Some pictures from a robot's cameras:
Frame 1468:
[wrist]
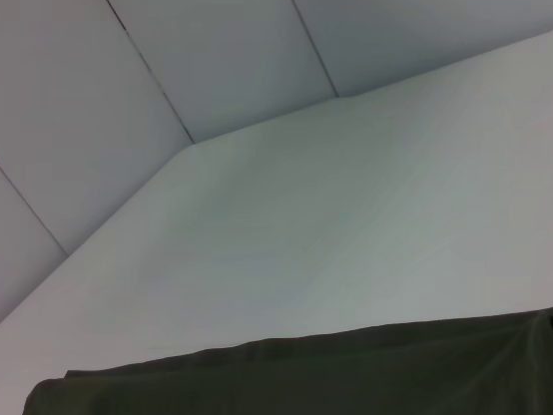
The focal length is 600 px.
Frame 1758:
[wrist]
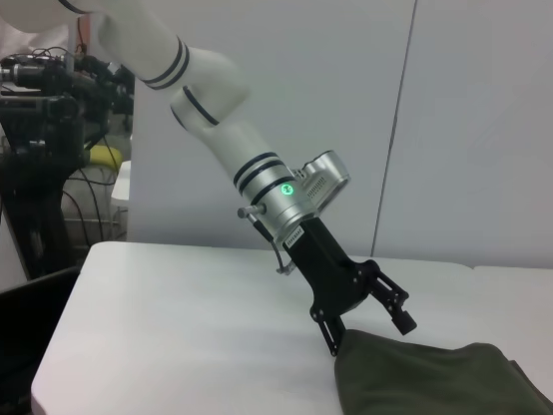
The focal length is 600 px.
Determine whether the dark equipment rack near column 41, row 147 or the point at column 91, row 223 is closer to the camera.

dark equipment rack near column 41, row 147

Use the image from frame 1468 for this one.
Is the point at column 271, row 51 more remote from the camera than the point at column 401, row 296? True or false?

True

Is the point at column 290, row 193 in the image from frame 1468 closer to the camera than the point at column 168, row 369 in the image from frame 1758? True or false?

False

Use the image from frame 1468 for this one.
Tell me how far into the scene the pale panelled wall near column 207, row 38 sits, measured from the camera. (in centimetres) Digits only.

110.1

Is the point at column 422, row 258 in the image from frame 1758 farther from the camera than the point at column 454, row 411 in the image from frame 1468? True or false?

True

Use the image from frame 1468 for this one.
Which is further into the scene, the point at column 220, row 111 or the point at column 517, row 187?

point at column 220, row 111

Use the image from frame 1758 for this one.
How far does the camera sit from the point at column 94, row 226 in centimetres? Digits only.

230.5

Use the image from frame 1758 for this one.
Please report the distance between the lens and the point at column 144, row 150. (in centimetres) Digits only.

92.7

